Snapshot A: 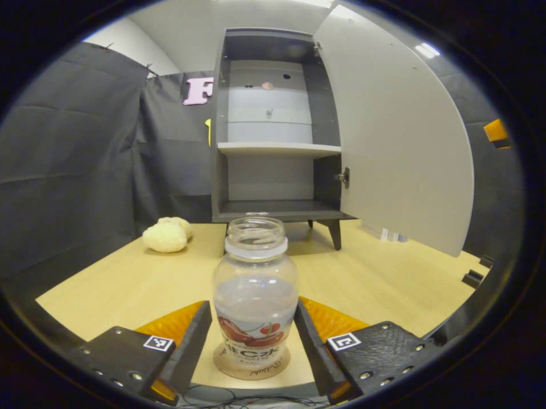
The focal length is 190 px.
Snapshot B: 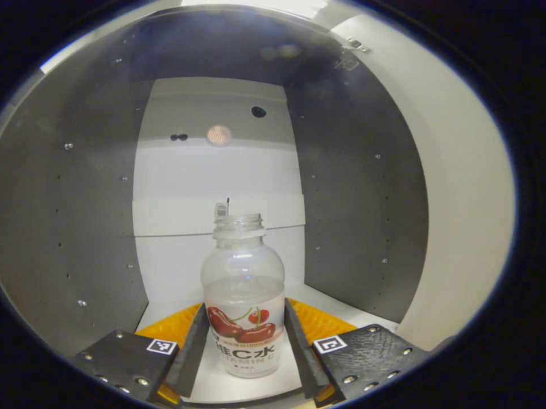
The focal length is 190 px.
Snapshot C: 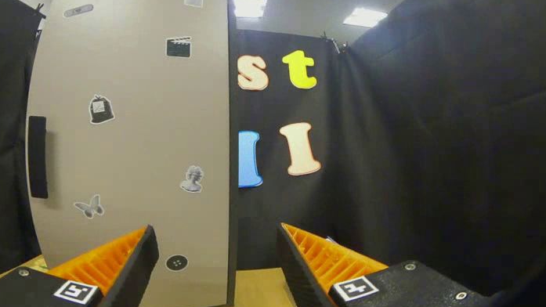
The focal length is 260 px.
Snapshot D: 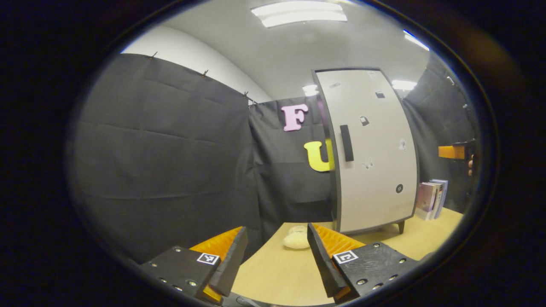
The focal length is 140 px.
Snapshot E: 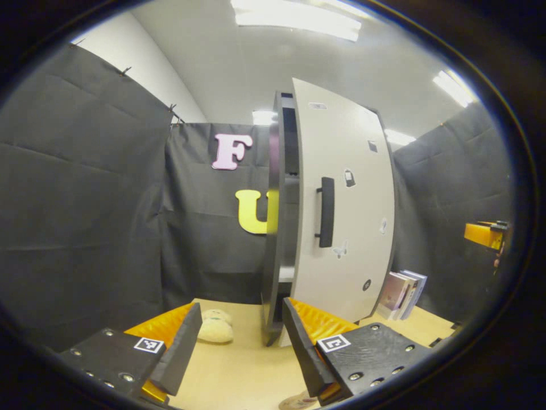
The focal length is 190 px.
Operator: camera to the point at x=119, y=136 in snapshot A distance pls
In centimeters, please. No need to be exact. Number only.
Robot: 78
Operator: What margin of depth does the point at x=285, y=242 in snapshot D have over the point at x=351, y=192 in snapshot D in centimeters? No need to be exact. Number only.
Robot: 14
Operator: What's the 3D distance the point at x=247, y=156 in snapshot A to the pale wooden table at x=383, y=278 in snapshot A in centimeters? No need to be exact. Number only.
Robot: 61
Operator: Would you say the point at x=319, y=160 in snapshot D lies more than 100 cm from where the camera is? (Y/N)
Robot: Y
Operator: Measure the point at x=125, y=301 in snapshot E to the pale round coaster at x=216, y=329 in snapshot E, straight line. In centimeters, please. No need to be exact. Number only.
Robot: 62
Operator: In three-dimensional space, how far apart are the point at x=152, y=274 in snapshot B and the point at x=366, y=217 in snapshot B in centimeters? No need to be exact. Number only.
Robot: 40
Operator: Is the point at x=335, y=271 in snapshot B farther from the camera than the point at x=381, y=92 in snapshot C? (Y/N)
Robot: N
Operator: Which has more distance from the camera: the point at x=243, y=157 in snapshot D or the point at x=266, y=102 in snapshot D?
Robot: point at x=266, y=102 in snapshot D
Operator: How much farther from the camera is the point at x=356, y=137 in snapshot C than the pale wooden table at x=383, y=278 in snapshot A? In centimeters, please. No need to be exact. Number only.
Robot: 72
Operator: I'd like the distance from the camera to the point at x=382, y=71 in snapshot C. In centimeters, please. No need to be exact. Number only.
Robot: 102
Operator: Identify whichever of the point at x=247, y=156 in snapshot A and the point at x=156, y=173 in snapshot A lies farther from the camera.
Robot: point at x=156, y=173 in snapshot A
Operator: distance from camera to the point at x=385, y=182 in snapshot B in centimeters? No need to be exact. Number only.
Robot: 22
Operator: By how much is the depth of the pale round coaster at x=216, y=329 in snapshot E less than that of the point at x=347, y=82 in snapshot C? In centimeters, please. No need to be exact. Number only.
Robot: 68
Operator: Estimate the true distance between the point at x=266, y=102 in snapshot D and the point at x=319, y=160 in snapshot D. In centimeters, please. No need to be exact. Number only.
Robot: 101
